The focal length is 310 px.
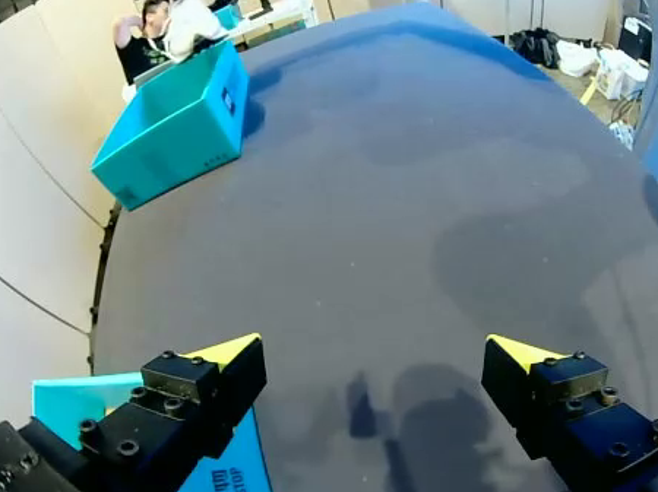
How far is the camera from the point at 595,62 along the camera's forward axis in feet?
4.325

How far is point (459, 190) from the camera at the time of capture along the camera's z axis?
36.8 centimetres

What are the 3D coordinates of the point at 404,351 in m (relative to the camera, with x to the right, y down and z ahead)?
(0.072, 0.106, 0.291)

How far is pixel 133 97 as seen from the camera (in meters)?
0.641

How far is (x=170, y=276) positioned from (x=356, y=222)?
0.987 ft

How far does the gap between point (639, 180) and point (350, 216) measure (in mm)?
450

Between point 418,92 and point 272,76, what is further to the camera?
point 272,76

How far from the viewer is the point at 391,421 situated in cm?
25.8

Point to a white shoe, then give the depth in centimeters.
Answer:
(176, 25), 39.2 centimeters

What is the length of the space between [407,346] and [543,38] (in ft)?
8.318

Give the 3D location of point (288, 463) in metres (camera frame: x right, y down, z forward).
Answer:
(-0.050, 0.225, 0.261)

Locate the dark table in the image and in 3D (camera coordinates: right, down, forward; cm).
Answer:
[423, 158], at (13.3, -12.5, 41.4)

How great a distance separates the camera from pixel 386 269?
343 mm

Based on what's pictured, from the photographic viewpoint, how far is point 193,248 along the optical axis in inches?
17.89

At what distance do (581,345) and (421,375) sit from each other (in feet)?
0.563

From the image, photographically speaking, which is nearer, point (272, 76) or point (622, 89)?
point (272, 76)

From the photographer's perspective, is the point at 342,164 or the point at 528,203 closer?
the point at 528,203

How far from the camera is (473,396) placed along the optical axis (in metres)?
0.245

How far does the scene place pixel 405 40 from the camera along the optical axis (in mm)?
650
